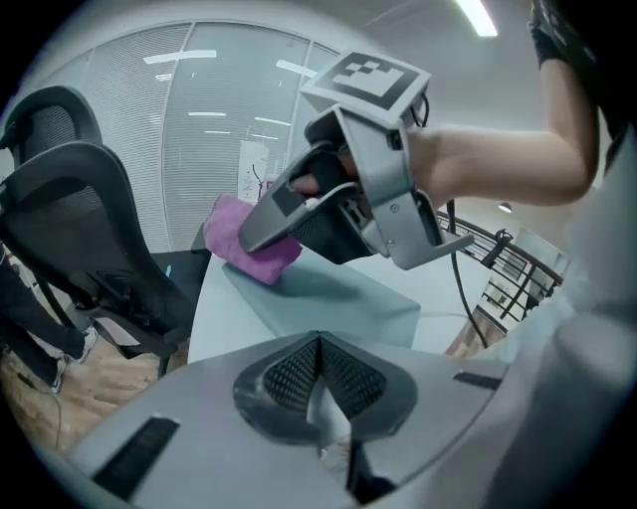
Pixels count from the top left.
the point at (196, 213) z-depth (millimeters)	1116
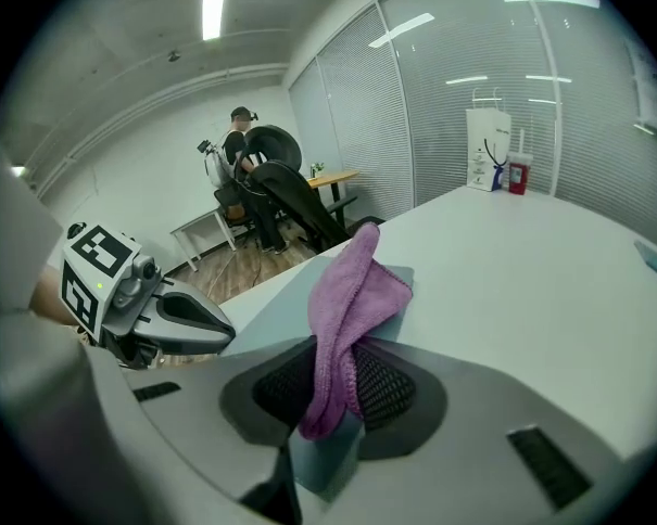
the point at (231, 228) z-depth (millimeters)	2743
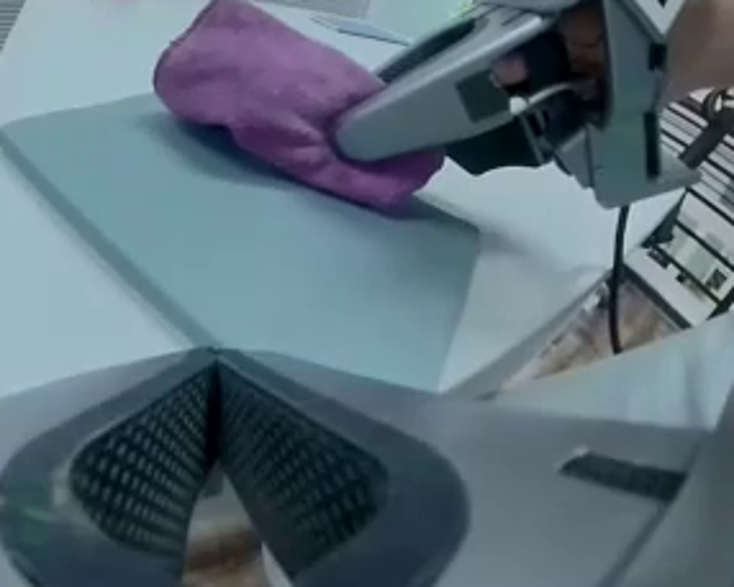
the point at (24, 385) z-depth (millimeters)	85
